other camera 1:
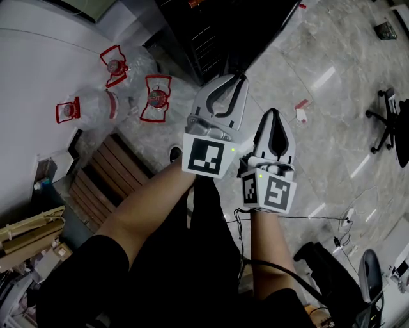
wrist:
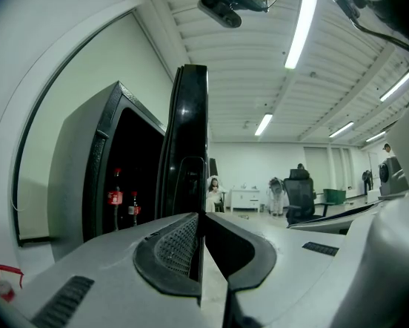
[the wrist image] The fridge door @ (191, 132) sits 12 centimeters from the camera.
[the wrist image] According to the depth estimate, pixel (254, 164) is 401 centimeters from the camera.
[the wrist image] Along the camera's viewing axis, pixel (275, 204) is 314 centimeters out.
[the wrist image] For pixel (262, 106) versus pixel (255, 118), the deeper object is pixel (255, 118).
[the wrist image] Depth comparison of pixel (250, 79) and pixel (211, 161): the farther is pixel (211, 161).
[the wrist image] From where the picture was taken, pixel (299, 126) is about 317 centimeters away.
